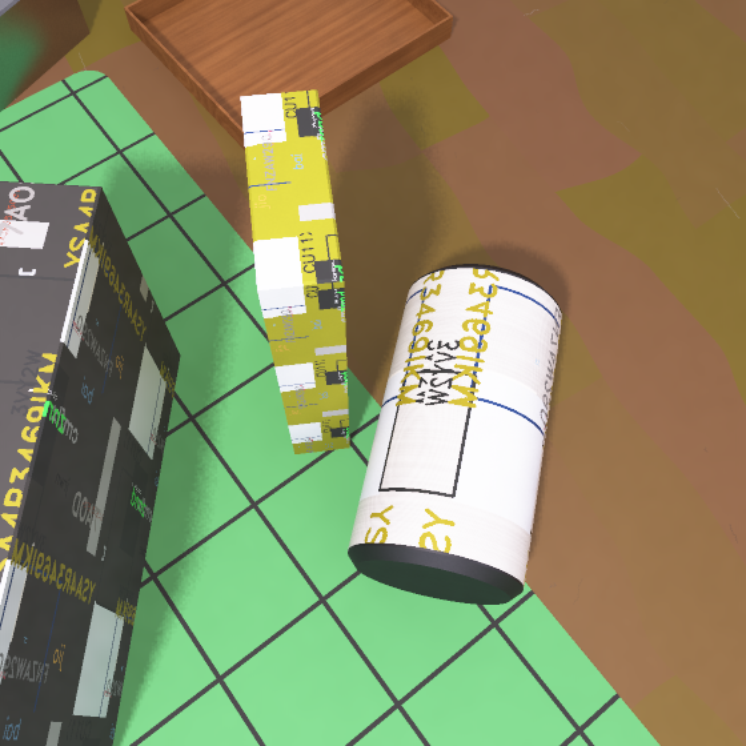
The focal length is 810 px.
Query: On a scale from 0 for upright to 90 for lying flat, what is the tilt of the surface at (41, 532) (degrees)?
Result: 0 degrees
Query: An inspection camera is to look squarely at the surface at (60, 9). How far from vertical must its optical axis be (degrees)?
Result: 90 degrees
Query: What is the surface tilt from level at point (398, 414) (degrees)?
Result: 49 degrees
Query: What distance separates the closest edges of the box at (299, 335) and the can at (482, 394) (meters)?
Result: 0.011 meters
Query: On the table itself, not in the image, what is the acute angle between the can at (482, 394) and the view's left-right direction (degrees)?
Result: 77 degrees
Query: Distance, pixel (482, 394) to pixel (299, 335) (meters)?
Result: 0.079 meters
